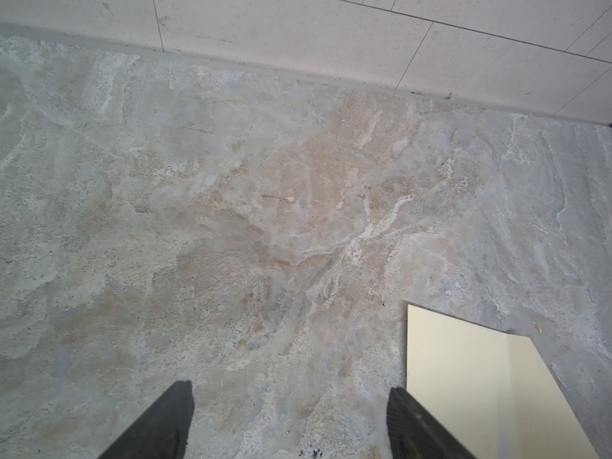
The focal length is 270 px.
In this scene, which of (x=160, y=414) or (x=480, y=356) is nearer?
(x=160, y=414)

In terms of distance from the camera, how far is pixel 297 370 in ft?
0.705

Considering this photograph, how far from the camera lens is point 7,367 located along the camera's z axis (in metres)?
0.167

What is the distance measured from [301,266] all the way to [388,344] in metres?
0.103

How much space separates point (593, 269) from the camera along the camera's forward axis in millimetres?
352

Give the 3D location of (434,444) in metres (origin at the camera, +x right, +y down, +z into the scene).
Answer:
(0.032, 0.050, 0.067)

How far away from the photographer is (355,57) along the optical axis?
387mm

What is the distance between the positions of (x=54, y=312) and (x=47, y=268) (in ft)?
0.114

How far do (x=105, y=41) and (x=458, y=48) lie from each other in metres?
0.456

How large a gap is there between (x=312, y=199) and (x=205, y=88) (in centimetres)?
17.9

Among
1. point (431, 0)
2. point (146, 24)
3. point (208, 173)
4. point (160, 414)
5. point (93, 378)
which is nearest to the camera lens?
point (160, 414)

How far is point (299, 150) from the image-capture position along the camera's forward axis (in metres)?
0.312

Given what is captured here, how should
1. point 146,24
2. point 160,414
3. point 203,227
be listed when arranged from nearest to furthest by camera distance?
point 160,414 < point 203,227 < point 146,24

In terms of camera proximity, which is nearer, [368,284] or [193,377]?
[193,377]

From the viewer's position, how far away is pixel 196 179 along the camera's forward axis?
26.2cm

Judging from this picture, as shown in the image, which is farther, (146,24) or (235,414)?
(146,24)

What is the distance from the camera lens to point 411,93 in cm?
40.8

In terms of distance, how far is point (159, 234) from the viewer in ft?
0.758

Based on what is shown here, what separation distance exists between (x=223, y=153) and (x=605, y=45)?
1.804 feet

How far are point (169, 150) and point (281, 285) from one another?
6.75 inches

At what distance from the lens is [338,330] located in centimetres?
23.7

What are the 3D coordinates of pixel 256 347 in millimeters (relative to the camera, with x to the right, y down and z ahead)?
(-41, 91, 214)

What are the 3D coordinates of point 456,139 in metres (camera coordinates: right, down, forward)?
(0.206, -0.115, 0.390)
